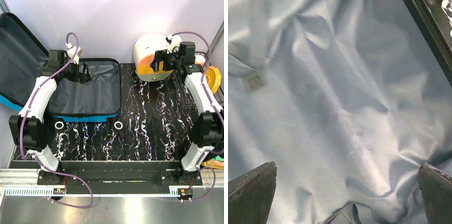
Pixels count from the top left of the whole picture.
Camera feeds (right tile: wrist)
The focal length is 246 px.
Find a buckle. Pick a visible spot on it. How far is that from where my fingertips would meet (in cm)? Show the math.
Where the fingertips would meet: at (346, 168), depth ≈ 14.9 cm
Buckle: at (253, 80), depth ≈ 34.4 cm
Ahead = object depth - fingertip depth = 34.4 - 14.9 = 19.5 cm
Right of the fingertips ≈ -13.4 cm
Down from the fingertips ≈ -9.8 cm
Straight-line distance = √(ahead² + right² + down²) = √(19.5² + (-13.4)² + (-9.8)²) = 25.6 cm
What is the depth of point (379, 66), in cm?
37.5
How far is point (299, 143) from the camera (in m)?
0.361
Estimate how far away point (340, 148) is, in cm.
36.3
